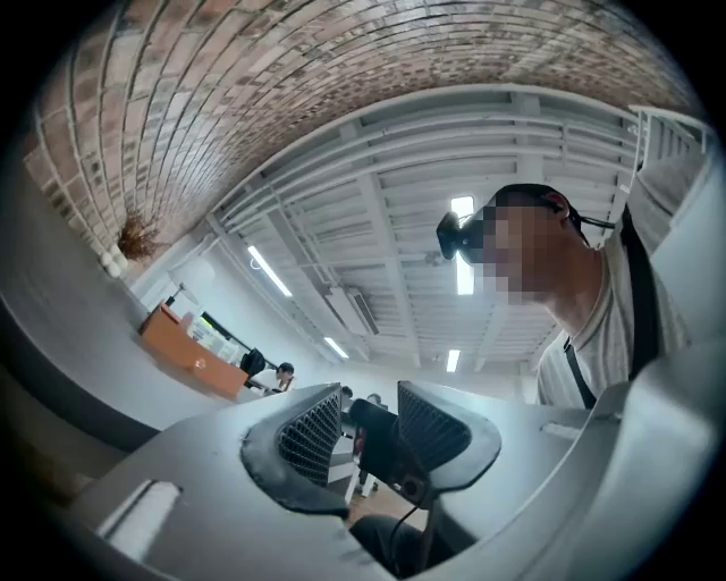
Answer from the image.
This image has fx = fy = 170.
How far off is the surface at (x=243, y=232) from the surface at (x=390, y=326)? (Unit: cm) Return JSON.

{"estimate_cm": 383.5}

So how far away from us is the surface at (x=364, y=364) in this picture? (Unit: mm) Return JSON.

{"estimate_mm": 4848}

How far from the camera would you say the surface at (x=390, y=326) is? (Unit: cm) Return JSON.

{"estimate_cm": 380.6}

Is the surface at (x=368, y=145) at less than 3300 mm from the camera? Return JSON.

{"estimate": true}

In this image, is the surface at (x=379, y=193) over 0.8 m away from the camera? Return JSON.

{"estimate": true}

